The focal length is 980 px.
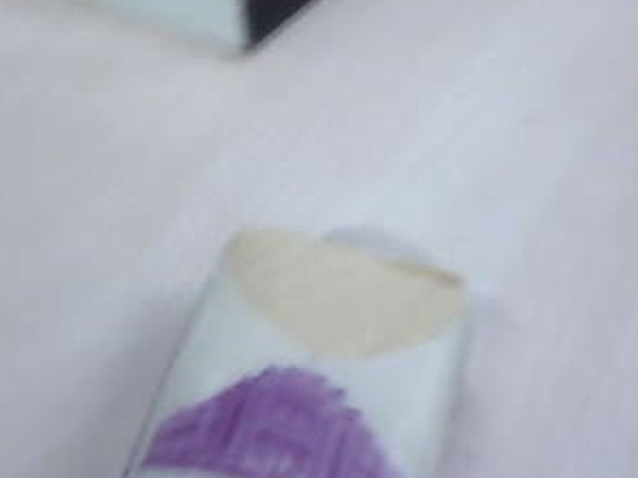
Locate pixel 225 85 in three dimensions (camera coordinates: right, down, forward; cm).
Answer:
(-2.8, -4.6, 28.8)

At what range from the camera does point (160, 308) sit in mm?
226

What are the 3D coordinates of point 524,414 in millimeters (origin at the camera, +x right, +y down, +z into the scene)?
(44, 37, 215)

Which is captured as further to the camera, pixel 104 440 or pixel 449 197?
pixel 449 197

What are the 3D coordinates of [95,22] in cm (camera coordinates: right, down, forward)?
(-7.1, -6.9, 30.6)

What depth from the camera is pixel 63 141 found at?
0.265m

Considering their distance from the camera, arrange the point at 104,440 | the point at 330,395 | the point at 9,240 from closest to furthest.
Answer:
the point at 330,395 < the point at 104,440 < the point at 9,240

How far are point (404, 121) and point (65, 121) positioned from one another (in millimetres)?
96

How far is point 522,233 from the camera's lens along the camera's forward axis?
9.99 inches

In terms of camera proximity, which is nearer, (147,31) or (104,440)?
(104,440)

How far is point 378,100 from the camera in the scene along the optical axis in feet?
0.948

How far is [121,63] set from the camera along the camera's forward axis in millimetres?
291

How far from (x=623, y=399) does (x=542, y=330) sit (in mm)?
23

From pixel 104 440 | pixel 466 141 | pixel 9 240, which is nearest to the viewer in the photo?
pixel 104 440

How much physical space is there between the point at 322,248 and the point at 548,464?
6.4 centimetres

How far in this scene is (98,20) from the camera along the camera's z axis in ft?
1.009

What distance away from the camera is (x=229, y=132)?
0.273 meters

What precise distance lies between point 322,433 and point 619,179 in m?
0.139

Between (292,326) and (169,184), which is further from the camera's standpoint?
(169,184)

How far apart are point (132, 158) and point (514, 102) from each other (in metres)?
0.115

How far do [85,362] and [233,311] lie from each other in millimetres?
44

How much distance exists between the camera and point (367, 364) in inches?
7.18

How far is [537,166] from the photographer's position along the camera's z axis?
10.73 inches
